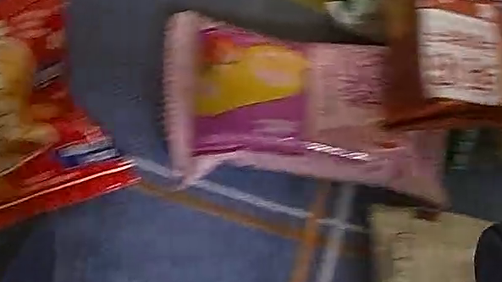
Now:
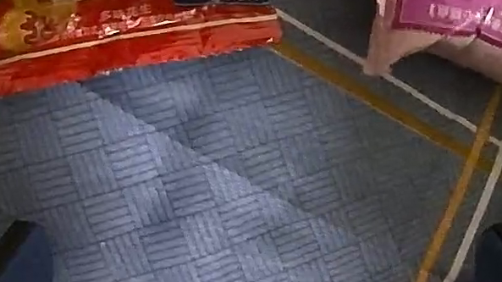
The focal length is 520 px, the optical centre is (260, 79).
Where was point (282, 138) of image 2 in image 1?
[151, 245]
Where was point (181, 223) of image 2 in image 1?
out of view
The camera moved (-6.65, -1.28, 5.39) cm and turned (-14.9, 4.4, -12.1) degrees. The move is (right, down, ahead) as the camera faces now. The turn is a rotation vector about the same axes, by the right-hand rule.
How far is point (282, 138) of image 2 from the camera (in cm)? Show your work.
In image 1: (151, 245)
Lens distortion: too large to triangulate
Depth by eye ≈ 13.1 cm
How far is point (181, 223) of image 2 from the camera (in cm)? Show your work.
In image 1: out of view, so can't triangulate
Depth by eye ≈ 12.4 cm
